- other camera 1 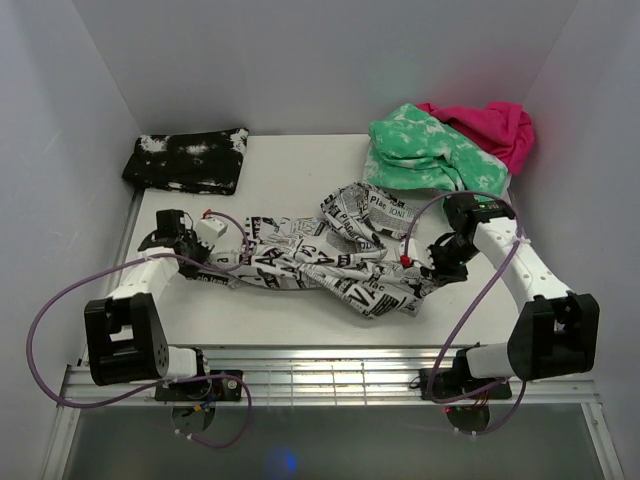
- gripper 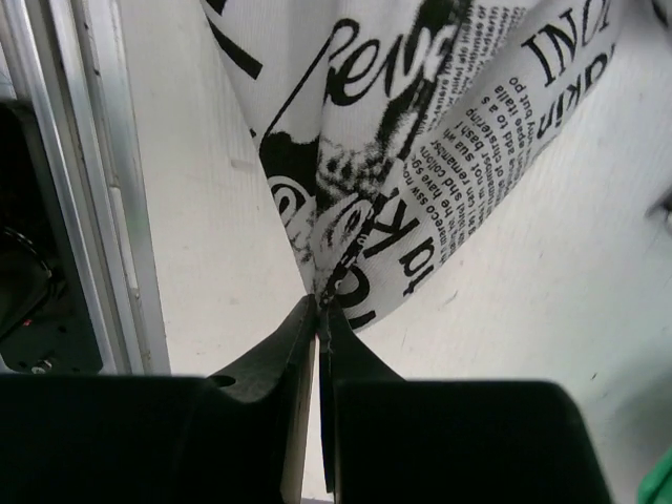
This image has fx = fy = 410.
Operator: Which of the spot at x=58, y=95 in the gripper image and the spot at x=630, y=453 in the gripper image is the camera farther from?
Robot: The spot at x=630, y=453 in the gripper image.
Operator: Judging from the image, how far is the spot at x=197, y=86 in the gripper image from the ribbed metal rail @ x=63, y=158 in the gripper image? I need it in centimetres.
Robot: Approx. 9.2 cm.
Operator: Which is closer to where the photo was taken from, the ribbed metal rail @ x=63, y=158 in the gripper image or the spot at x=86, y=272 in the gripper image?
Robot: The ribbed metal rail @ x=63, y=158 in the gripper image.
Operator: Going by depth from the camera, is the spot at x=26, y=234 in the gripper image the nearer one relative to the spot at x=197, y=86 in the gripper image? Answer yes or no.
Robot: No.
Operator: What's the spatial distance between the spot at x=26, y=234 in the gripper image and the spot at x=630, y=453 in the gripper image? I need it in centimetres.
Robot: Approx. 45.3 cm.
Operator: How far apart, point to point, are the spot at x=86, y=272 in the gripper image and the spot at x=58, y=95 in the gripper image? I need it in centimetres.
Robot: Approx. 11.0 cm.
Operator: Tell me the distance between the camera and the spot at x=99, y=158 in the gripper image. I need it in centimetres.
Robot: Approx. 22.7 cm.
